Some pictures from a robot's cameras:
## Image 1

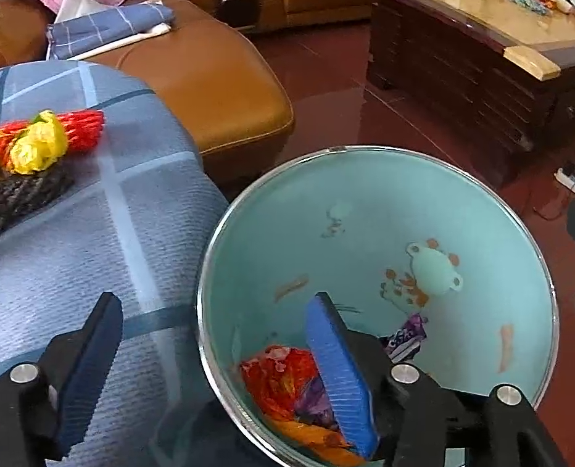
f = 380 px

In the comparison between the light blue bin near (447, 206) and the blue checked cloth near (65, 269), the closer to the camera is the blue checked cloth.
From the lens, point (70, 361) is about 7.0 cm away.
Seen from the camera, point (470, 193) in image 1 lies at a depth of 24.9 cm.
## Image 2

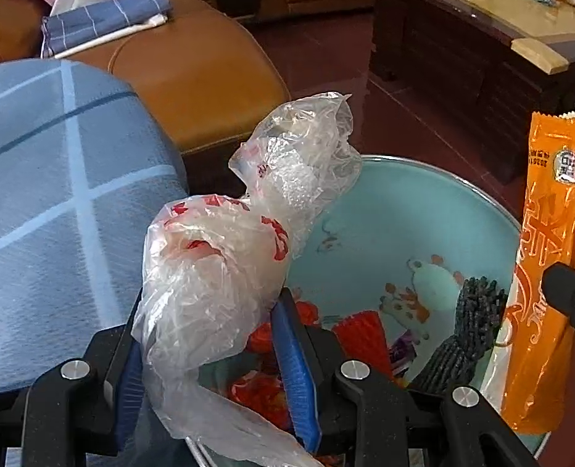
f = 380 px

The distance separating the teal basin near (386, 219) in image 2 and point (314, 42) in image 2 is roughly 159.9 cm.
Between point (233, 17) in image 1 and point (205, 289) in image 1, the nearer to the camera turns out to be point (205, 289) in image 1.
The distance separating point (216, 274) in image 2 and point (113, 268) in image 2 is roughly 9.9 cm.
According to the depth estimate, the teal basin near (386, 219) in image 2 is 27.3 cm from the camera.
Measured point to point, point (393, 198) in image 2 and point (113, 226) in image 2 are 18.1 cm apart.
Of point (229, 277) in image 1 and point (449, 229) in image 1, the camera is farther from point (449, 229) in image 1.
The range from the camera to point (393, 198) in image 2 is 25.7 cm.
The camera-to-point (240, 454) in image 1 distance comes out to 25.4 cm.
